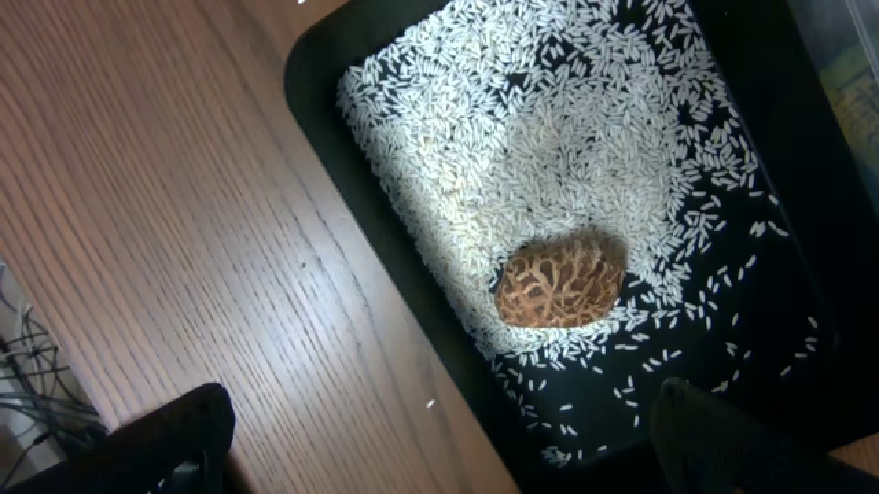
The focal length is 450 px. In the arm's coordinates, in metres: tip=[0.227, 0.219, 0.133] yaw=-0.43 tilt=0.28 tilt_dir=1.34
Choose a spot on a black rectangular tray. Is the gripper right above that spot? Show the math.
Black rectangular tray: at (822, 409)
Spot straight below the gripper: (456, 265)
Error right in the picture ≈ 0.185 m
Error up in the picture ≈ -0.067 m
Picture right, in the arm's axes = (cos(yaw), sin(yaw)) = (cos(-0.43), sin(-0.43)) = (0.909, -0.417)
Picture up, in the arm's axes = (-sin(yaw), cos(yaw)) = (0.417, 0.909)
Move = error right · picture right + error up · picture up = 0.185 · (0.909, -0.417) + (-0.067) · (0.417, 0.909) = (0.140, -0.138) m
Goal = tip + move = (0.227, 0.219) + (0.140, -0.138) = (0.367, 0.081) m
Length of the move = √(0.140² + (-0.138)²) = 0.197 m
Lined up (within 0.02 m)? 0.197 ≥ 0.02, so no
